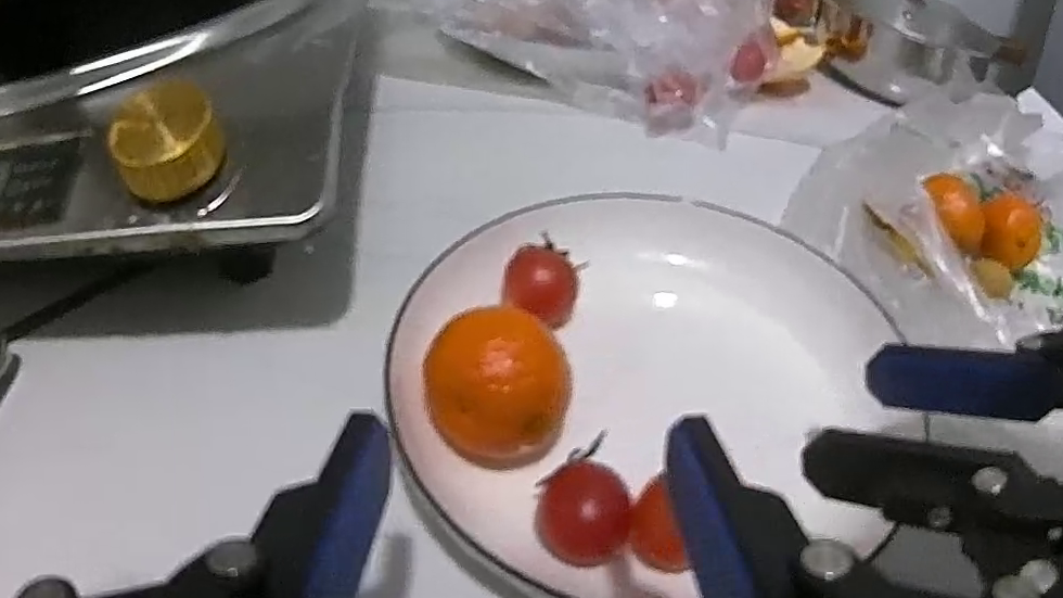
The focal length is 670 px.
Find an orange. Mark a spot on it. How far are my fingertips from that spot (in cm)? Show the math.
Where the fingertips would meet: pixel (521, 439), depth ≈ 13.1 cm
Orange: pixel (494, 366), depth ≈ 17.9 cm
Ahead = object depth - fingertip depth = 17.9 - 13.1 = 4.8 cm
Right of the fingertips ≈ -0.7 cm
Down from the fingertips ≈ -0.8 cm
Total distance = sqrt(ahead^2 + right^2 + down^2) = sqrt(4.8^2 + (-0.7)^2 + (-0.8)^2) = 4.9 cm
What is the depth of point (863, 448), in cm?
13.0
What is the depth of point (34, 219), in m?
0.194
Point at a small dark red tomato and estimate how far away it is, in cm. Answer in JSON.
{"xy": [584, 497], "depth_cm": 16.5}
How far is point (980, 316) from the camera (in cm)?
21.0
